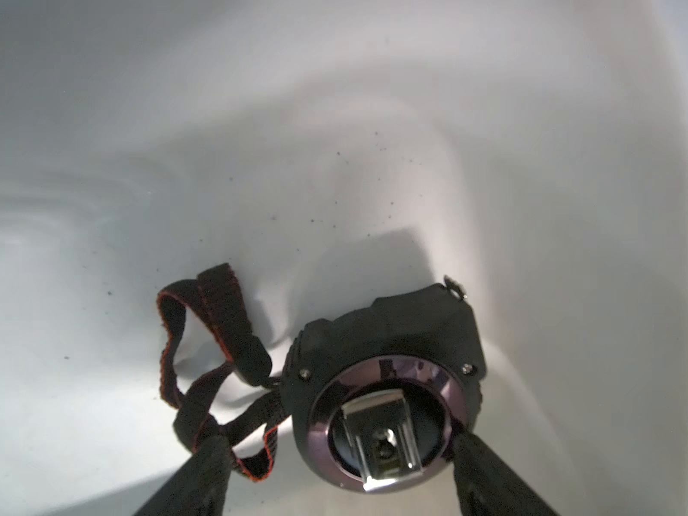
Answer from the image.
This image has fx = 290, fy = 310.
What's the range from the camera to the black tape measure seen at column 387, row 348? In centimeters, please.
8.2 cm
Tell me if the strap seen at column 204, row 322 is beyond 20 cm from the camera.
Nope
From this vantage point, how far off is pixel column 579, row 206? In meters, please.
0.106 m
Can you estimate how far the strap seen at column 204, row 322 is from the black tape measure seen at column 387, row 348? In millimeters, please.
63 mm
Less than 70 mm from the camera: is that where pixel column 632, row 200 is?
Nope
